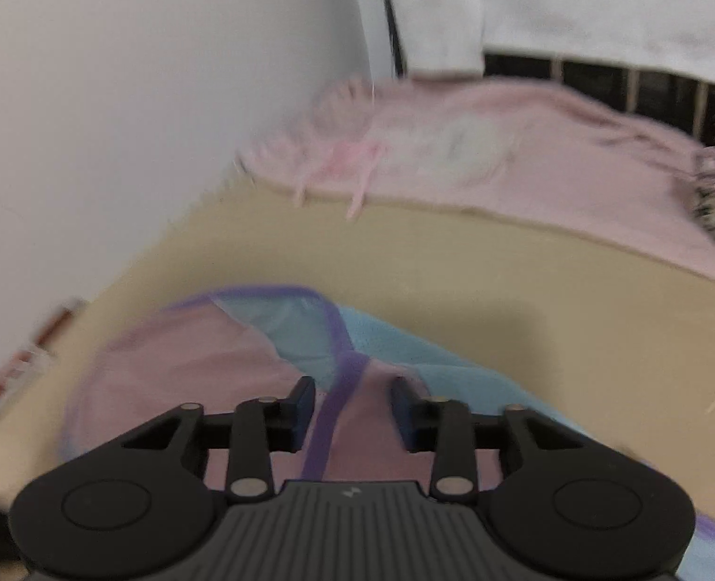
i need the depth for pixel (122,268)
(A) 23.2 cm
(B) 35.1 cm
(B) 35.1 cm

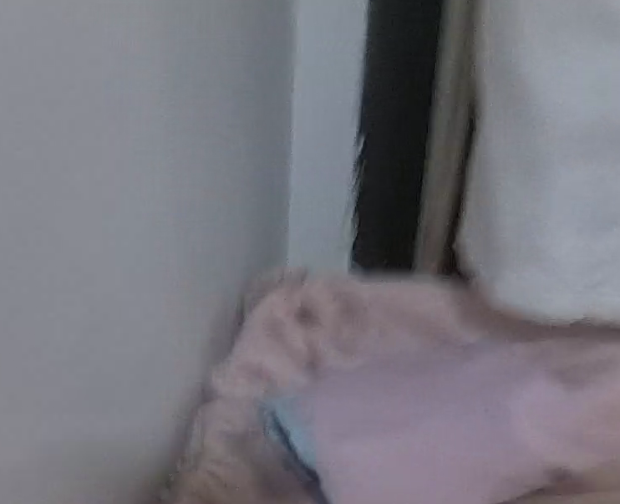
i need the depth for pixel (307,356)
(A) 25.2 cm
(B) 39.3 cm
(B) 39.3 cm

